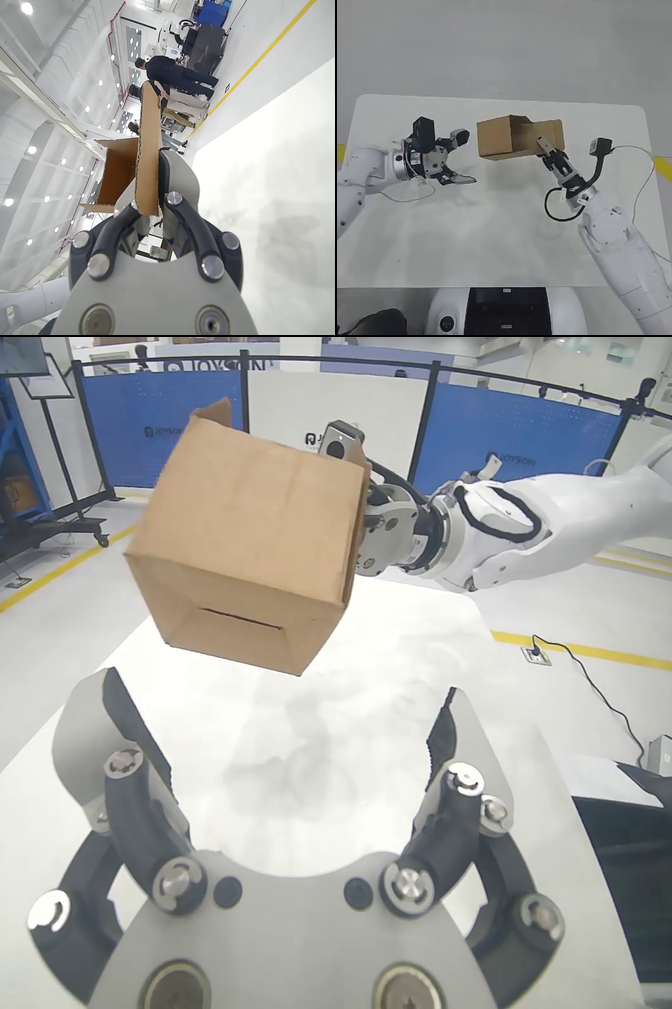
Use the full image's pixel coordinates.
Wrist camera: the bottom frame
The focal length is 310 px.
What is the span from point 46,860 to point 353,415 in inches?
124.34

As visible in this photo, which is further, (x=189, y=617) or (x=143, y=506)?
(x=143, y=506)

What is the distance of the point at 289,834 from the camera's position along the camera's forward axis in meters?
0.268

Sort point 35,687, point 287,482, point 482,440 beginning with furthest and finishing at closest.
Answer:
point 482,440, point 35,687, point 287,482

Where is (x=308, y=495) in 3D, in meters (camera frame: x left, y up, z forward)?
(0.011, 0.072, 0.122)

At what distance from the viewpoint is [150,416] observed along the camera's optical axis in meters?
2.440

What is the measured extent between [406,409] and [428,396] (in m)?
0.178

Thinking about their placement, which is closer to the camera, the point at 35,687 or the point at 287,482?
the point at 287,482

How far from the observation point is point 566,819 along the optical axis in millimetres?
335

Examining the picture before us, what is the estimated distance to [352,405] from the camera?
237.7cm

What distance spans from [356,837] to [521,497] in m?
0.381

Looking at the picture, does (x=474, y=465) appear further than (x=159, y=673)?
Yes

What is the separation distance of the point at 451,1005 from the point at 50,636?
1.875 metres

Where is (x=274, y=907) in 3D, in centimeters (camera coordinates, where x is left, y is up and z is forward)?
(1.1, -4.2, 5.1)

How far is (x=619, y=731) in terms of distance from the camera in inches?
52.86

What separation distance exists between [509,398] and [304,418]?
62.01 inches

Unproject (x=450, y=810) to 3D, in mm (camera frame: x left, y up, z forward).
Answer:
(-29, -35, 79)

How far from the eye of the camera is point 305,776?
0.315 m

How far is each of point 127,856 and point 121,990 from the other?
0.075 ft

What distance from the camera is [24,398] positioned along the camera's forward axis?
5.836 feet

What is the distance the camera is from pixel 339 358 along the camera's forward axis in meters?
2.203

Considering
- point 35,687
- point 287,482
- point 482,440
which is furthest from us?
point 482,440

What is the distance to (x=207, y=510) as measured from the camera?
108 millimetres
